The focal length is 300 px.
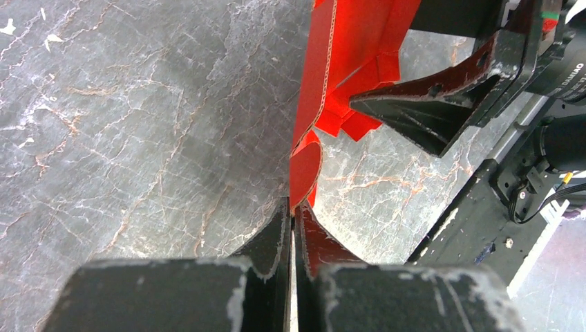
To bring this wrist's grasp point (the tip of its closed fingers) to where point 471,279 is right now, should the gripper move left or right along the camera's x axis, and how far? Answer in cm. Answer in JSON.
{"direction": "right", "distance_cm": 2.1}

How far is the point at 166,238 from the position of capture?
0.224 meters

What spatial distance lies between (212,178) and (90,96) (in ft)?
0.338

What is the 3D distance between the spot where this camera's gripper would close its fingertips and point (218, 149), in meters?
0.113

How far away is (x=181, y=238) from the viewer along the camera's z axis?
22.7 centimetres

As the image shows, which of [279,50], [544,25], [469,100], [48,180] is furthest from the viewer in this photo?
[279,50]

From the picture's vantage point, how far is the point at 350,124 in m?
0.271

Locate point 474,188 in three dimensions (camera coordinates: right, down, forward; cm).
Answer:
(19.3, 2.4, 32.5)

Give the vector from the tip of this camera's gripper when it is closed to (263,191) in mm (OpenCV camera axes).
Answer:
(-26, 2, 100)

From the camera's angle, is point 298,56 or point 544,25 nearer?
point 544,25

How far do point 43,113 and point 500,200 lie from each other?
1.421 ft

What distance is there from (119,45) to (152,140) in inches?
2.90

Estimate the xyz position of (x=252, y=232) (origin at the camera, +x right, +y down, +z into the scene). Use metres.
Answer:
(-0.037, 0.054, 0.245)

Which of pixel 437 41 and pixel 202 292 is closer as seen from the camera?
pixel 202 292

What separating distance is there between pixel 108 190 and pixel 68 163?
3.1 cm

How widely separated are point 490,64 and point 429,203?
0.197 meters

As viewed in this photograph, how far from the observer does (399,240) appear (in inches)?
11.44

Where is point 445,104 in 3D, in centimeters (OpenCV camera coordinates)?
(9.0, -3.8, 18.2)

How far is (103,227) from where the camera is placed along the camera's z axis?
211mm

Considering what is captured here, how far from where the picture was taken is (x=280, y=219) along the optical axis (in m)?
0.112

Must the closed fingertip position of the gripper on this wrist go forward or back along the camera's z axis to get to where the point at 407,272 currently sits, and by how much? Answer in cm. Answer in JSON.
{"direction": "back", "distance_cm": 11.6}

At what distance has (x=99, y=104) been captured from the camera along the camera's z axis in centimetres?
21.3

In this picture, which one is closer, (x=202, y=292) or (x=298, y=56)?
(x=202, y=292)

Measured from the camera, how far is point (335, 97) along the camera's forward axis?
0.265m

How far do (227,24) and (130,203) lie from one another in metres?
0.160

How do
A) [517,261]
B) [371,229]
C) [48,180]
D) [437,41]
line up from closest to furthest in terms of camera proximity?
[48,180], [371,229], [437,41], [517,261]

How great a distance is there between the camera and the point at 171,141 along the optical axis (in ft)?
0.747
